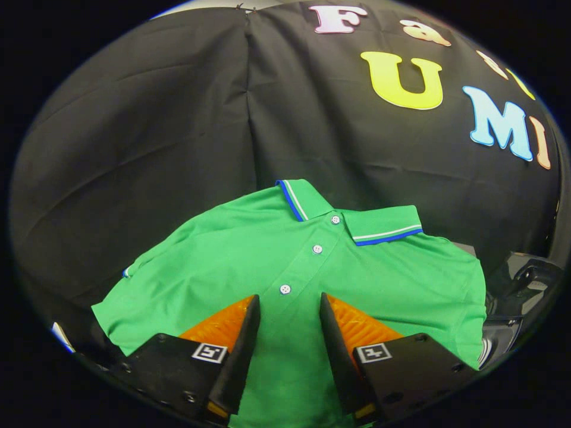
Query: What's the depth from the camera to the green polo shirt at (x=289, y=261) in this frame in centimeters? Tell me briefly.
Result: The green polo shirt at (x=289, y=261) sits about 17.7 cm away.
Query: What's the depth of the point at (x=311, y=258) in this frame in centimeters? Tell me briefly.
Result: The point at (x=311, y=258) sits about 17.8 cm away.
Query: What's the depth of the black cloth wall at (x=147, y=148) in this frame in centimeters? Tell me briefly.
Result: The black cloth wall at (x=147, y=148) sits about 44.7 cm away.
